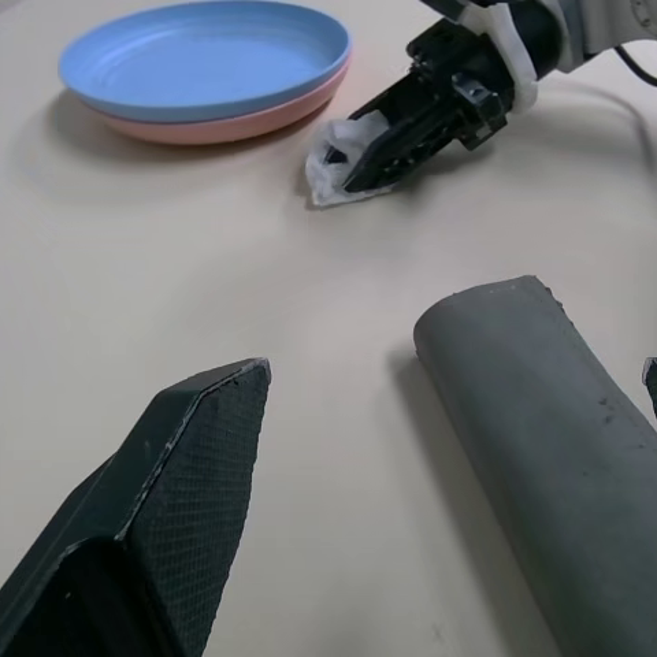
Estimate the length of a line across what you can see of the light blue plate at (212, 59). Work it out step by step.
Real size ≈ 19.2 cm
Endpoints: (60, 75), (349, 46)
Size in pixels = √((349 − 60)² + (75 − 46)²) = 290 px
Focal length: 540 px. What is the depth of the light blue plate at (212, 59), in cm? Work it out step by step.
Distance = focal length × real size ÷ size in pixels = 540 × 19.2 ÷ 290 = 35.8 cm
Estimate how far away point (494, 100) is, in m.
0.275
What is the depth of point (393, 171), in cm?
29.8
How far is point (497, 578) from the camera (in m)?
0.169
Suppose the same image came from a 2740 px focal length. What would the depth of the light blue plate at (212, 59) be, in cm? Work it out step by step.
Distance = focal length × real size ÷ size in pixels = 2740 × 19.2 ÷ 290 = 181.4 cm
